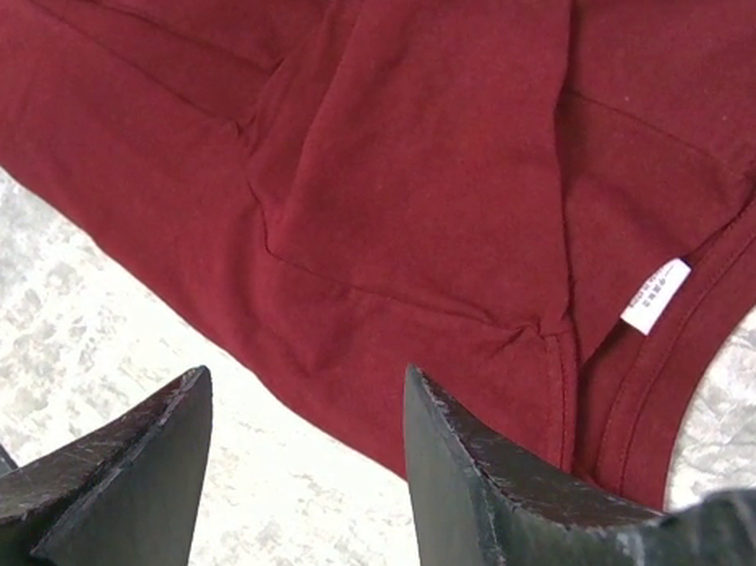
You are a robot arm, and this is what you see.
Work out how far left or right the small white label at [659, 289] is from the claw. 5 in to the right, approximately.
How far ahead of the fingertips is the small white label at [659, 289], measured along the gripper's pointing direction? 3 in or so.
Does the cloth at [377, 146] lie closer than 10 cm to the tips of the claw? no
